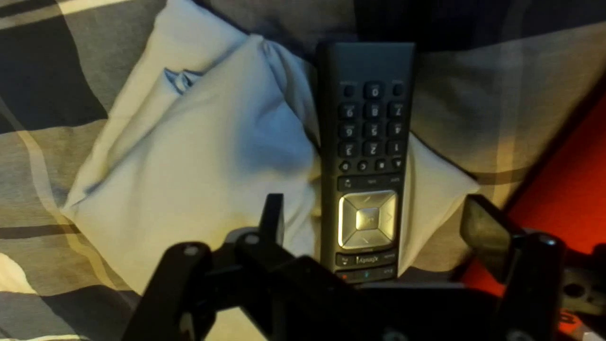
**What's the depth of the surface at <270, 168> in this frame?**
It's roughly 17.5 cm from the lens.

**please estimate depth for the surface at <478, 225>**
About 14.5 cm from the camera.

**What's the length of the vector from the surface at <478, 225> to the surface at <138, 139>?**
Just about 16.7 cm.

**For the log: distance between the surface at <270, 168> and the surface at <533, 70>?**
roughly 14.2 cm

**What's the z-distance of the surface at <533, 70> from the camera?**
Roughly 17.6 cm from the viewpoint.

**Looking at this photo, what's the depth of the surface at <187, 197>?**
The depth is 17.0 cm.

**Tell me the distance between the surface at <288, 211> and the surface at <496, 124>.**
approx 12.5 cm

